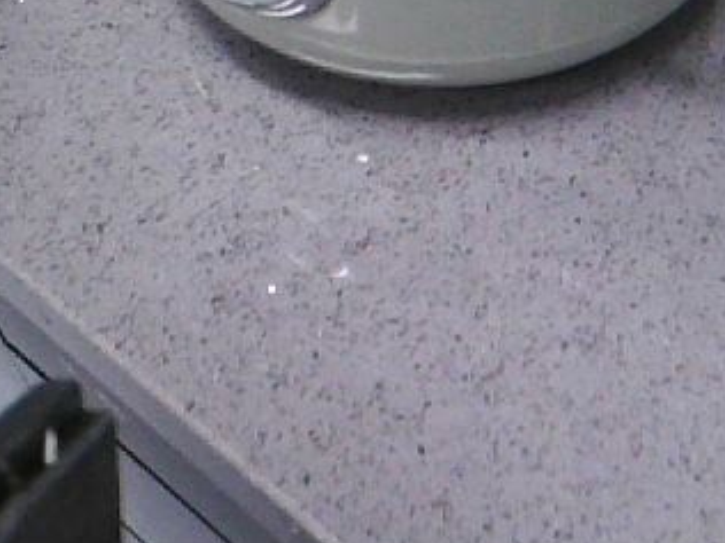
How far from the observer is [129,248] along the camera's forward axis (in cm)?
39.0

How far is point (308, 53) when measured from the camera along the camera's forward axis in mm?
397

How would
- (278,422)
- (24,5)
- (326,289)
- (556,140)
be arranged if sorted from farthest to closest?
(24,5), (556,140), (326,289), (278,422)

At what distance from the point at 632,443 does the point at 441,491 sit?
0.193 ft

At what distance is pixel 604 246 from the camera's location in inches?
15.02

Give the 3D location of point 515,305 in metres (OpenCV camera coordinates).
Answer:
(0.050, 0.011, 0.370)

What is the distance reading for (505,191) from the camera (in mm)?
396

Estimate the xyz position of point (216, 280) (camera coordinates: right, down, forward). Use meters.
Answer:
(-0.048, 0.003, 0.381)

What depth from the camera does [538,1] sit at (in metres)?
0.363

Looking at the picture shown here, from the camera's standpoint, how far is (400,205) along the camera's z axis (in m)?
0.395

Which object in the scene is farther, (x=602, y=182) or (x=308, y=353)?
(x=602, y=182)

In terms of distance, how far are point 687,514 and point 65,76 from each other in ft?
0.901

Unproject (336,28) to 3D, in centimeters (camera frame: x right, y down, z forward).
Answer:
(-0.9, -8.2, 37.8)

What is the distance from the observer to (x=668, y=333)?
36.2 centimetres

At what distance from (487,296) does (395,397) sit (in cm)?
4.7

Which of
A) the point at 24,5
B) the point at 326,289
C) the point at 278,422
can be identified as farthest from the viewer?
the point at 24,5

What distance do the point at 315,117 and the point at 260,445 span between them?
131 millimetres

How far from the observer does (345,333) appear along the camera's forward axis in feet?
1.206

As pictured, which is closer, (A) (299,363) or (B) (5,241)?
(A) (299,363)

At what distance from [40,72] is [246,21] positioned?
94 mm

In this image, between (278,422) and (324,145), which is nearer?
(278,422)

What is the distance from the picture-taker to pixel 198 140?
415mm

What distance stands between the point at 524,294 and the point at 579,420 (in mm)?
46
